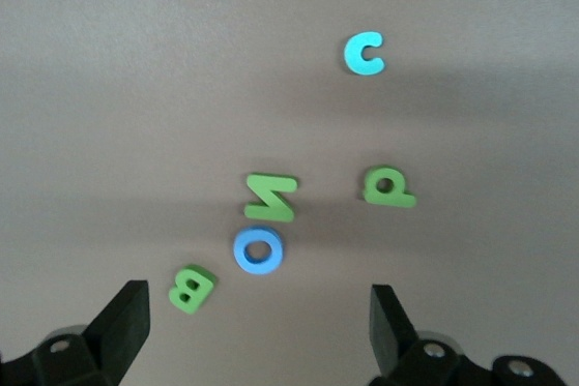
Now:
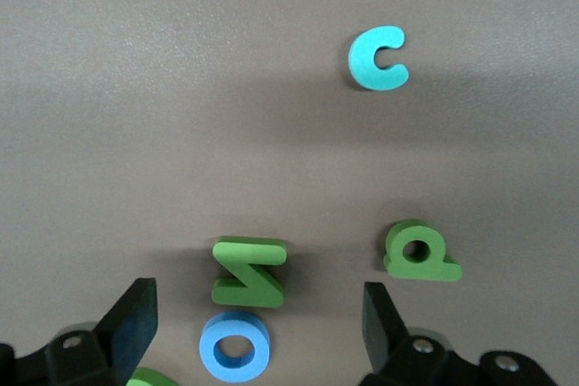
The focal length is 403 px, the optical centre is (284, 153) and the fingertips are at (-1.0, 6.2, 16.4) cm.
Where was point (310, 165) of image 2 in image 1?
[314, 124]
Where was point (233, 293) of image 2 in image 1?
[259, 210]
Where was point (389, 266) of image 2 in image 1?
[366, 195]
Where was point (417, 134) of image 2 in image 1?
[390, 105]
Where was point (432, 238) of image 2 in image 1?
[396, 177]
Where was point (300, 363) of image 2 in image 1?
[304, 262]
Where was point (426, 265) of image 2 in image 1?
[391, 195]
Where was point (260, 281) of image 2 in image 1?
[278, 202]
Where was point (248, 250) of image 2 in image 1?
[270, 181]
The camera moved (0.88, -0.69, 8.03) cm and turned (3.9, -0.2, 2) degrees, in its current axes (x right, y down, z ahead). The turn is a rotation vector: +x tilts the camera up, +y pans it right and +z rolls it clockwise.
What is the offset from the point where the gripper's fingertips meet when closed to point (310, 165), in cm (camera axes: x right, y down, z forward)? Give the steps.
Match in image 1: (314, 124)
Lens distortion: small
Corrected for the turn = (314, 124) rotated by (-3.9, 0.2, -2) degrees = (315, 150)
Disparity in y = 150 − 165 = -15 px
Pixels from centre = 150 − 153 = -3 px
Depth = (focal length × move down − pixels from centre × move ahead) / disparity = (403 × (-0.69) − (-3) × 8.03) / (-15) = (-278.07 − (-24.09)) / (-15) = -253.98 / (-15) = 16.9 cm
Right of the camera = (x − centre x) × depth / focal length = (310 − 284) × 16.9 / 403 = 1.1 cm
Down from the camera = (y − centre y) × depth / focal length = (165 − 153) × 16.9 / 403 = 0.5 cm
Offset = (right, down, depth) − fingertips = (1.1, 0.5, 16.9) − (-1.0, 6.2, 16.4) = (2.1, -5.7, 0.5) cm
Would the fingertips close on that exact spot? no
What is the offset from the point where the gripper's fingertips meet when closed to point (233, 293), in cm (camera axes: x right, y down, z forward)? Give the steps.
Match in image 1: (259, 210)
Lens distortion: small
Corrected for the turn = (259, 210) rotated by (-3.9, 0.2, -2) degrees = (263, 239)
Disparity in y = 239 − 293 = -54 px
Pixels from centre = 239 − 153 = 86 px
Depth = (focal length × move down − pixels from centre × move ahead) / disparity = (403 × (-0.69) − 86 × 8.03) / (-54) = (-278.07 − 690.58) / (-54) = -968.65 / (-54) = 17.9 cm
Right of the camera = (x − centre x) × depth / focal length = (233 − 284) × 17.9 / 403 = -2.3 cm
Down from the camera = (y − centre y) × depth / focal length = (293 − 153) × 17.9 / 403 = 6.2 cm
Offset = (right, down, depth) − fingertips = (-2.3, 6.2, 17.9) − (-1.0, 6.2, 16.4) = (-1.3, 0.0, 1.5) cm
Would the fingertips close on that exact spot? maybe
